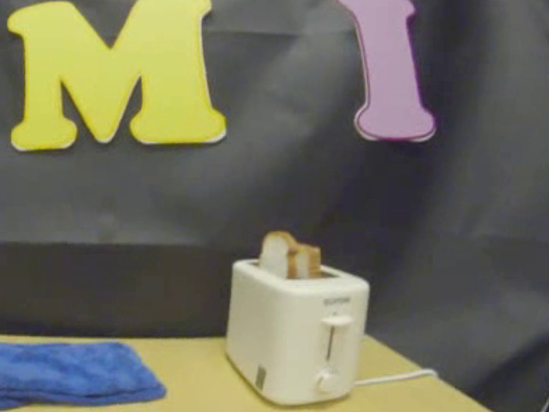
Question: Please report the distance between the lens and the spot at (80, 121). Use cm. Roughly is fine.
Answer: Approximately 69cm.

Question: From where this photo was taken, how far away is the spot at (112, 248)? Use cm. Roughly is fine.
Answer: Approximately 68cm.

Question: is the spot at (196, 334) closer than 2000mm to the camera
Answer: Yep.

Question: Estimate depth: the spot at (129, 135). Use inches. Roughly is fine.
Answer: Approximately 27in.

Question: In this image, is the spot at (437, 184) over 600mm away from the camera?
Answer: Yep.

